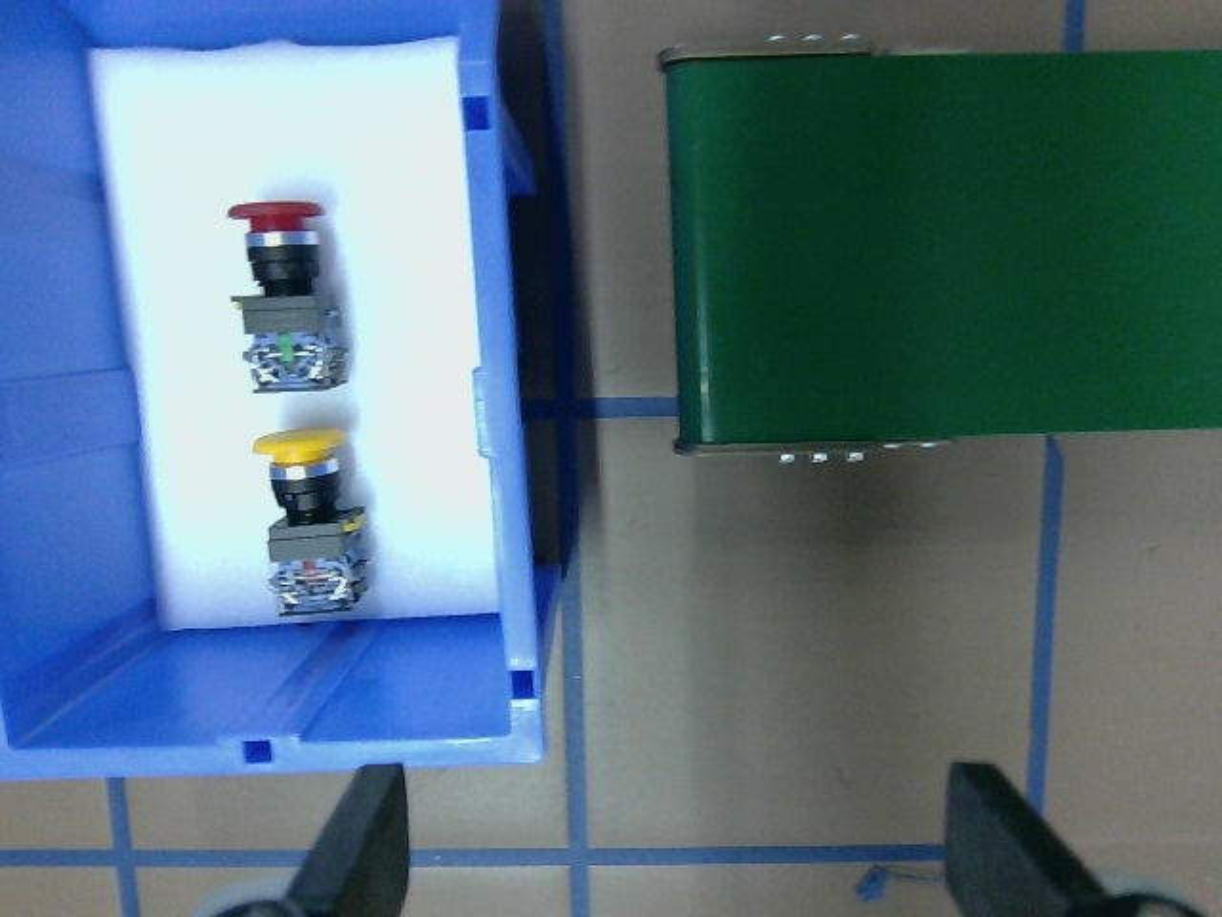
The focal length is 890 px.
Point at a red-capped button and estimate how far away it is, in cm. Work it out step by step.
Location: (270, 214)
Edge pixels: (236, 218), (321, 213)
Apparent size = sqrt((321 - 236)^2 + (218 - 213)^2) = 85 px
Actual size: about 3.4 cm
Depth = focal length * actual size / apparent size = 890 * 3.4 / 85 = 35.6 cm
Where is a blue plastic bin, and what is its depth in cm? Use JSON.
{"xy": [107, 692], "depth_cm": 35.4}
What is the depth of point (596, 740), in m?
0.458
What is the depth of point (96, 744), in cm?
31.6
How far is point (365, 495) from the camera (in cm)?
40.2
